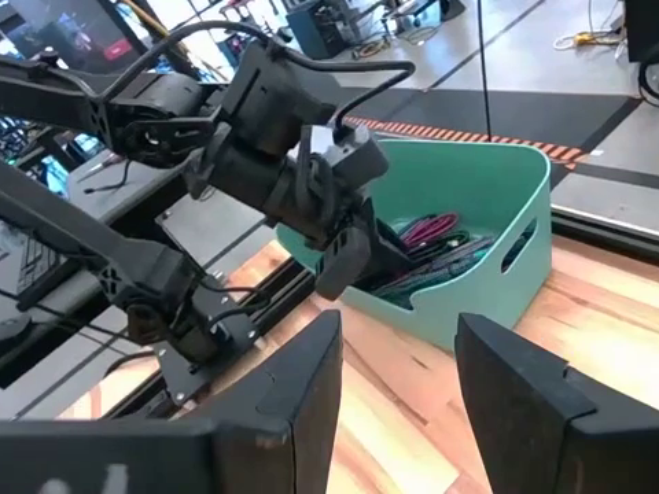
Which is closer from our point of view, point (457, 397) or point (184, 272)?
point (457, 397)

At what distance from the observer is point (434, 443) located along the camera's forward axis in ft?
1.181

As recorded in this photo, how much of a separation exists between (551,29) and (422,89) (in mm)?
948

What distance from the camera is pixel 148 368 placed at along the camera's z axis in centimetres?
63.2

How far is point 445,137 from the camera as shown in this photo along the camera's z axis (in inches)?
98.87

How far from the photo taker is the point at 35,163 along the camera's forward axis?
3.163m

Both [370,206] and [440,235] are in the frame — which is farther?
[440,235]

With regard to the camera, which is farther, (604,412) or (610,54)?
(610,54)

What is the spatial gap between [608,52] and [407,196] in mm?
2522

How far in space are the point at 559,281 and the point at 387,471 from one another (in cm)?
23.7

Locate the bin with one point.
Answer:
(503, 233)

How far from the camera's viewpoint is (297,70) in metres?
0.323

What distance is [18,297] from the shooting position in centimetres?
83.6

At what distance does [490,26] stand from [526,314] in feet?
12.410

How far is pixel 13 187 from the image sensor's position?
0.437 meters

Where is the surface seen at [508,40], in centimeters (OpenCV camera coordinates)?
(130.0, -149.6, 312.7)

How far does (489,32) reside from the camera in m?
3.424

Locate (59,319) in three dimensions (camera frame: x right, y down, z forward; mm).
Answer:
(-452, 121, 780)
